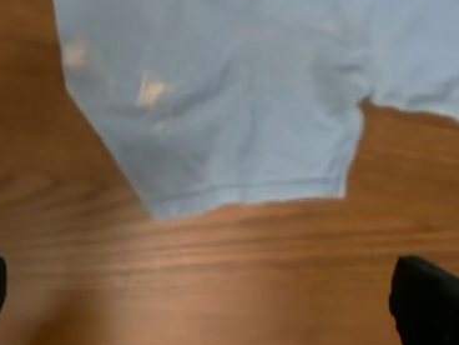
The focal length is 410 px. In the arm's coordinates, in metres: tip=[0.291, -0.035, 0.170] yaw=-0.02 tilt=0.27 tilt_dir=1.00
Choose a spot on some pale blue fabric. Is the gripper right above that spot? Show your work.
Pale blue fabric: pixel (256, 11)
Where the gripper would land: (160, 115)
Error right in the image: about 0.063 m
Error up in the image: about 0.068 m
Image right, in the arm's axes = (cos(yaw), sin(yaw)) = (cos(-0.02), sin(-0.02)) = (1.000, -0.020)
Image up, in the arm's axes = (-sin(yaw), cos(yaw)) = (0.020, 1.000)
Move = error right * image right + error up * image up = 0.063 * (1.000, -0.020) + 0.068 * (0.020, 1.000) = (0.064, 0.067) m
Target = tip + move = (0.291, -0.035) + (0.064, 0.067) = (0.355, 0.032) m
Length of the move = sqrt(0.064^2 + 0.067^2) = 0.093 m
Lined up (within 0.02 m)? 0.093 >= 0.02, so no
